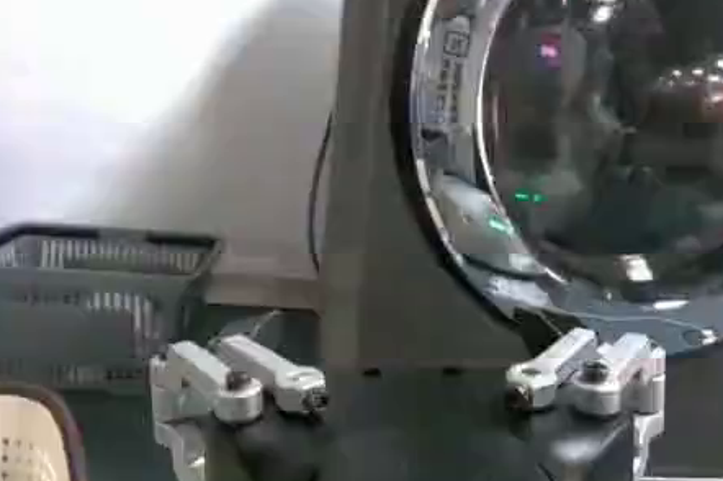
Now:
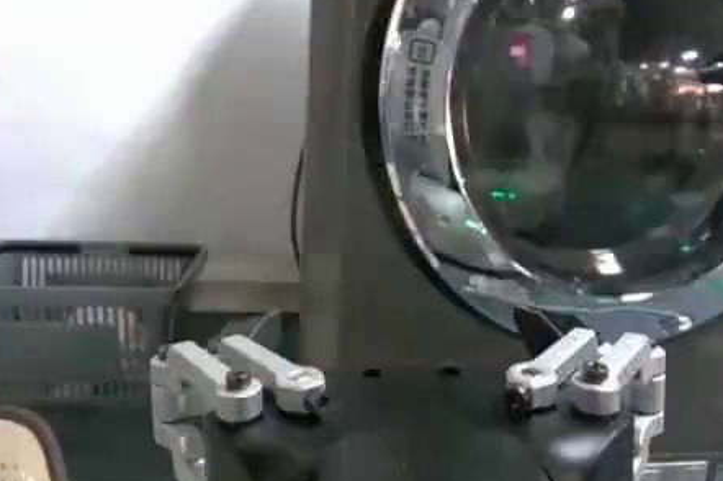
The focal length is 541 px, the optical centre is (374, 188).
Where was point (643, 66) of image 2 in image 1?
[676, 72]
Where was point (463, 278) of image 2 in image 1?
[484, 279]
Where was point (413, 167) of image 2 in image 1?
[438, 165]
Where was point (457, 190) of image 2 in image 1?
[484, 189]
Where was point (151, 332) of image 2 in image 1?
[166, 321]
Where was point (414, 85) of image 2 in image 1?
[447, 79]
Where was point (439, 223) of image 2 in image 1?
[462, 222]
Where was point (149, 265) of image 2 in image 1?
[167, 254]
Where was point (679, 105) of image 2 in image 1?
[713, 115]
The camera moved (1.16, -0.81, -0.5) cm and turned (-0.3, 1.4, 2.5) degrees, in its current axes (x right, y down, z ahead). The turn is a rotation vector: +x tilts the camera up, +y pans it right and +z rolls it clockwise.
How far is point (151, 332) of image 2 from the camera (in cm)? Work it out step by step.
Same point in image 1: (166, 321)
Lens distortion: small
With the camera's turn undone = (166, 321) rotated by (0.3, -1.4, -2.5) degrees = (157, 329)
Disparity in x = 157 - 151 = 6 px, too small to triangulate
Depth ~ 91.8 cm
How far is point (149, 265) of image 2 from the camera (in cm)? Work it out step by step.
Same point in image 1: (167, 254)
Lens distortion: small
With the camera's turn undone = (167, 254) rotated by (0.3, -1.4, -2.5) degrees = (155, 261)
Disparity in x = 155 - 149 = 6 px, too small to triangulate
Depth ~ 112.9 cm
